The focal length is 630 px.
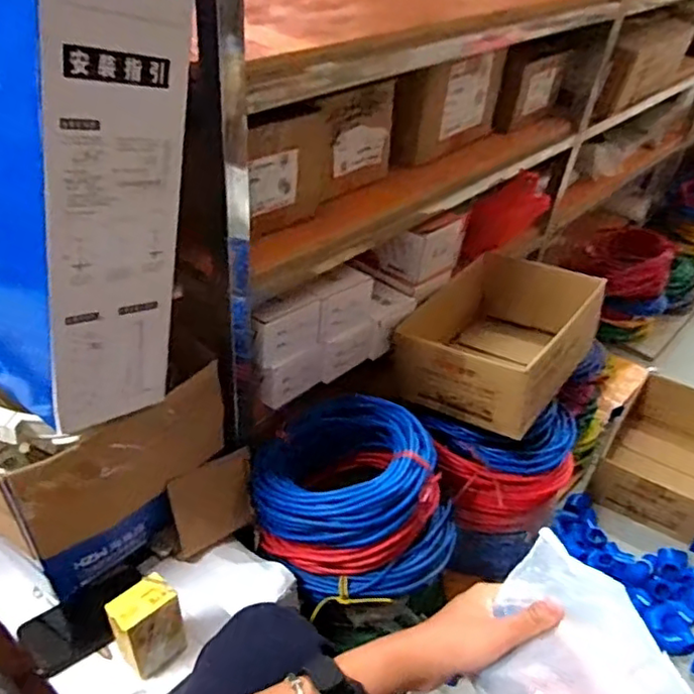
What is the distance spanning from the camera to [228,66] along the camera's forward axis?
0.598 metres

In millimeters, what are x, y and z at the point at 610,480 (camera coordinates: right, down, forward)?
(519, 268, 1225)

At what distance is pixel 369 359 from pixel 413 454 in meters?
0.210

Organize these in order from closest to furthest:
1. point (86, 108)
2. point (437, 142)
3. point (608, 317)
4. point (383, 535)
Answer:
point (86, 108) → point (383, 535) → point (437, 142) → point (608, 317)

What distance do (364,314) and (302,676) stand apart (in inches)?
22.59

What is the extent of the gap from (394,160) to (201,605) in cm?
68.7

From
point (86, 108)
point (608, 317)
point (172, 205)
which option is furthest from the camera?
point (608, 317)

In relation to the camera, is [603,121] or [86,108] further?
[603,121]

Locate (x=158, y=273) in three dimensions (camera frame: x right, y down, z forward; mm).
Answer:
(-181, -66, 619)

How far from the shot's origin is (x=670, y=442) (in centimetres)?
132.7

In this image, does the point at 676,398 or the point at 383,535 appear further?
the point at 676,398

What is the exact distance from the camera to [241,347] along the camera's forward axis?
2.548 ft

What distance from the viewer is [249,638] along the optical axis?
1.564 ft

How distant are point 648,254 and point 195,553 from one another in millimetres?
1408

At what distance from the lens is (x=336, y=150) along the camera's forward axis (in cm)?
88.0

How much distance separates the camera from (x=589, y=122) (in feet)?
4.280

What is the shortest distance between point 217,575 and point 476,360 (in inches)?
18.00

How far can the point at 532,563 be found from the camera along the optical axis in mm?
464

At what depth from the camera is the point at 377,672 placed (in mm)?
420

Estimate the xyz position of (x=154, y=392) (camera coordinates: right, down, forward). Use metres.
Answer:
(-0.207, 0.052, 0.670)

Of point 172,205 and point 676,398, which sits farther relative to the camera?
point 676,398

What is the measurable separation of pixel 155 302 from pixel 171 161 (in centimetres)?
13.2

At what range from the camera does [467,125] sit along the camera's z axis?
1.098 metres
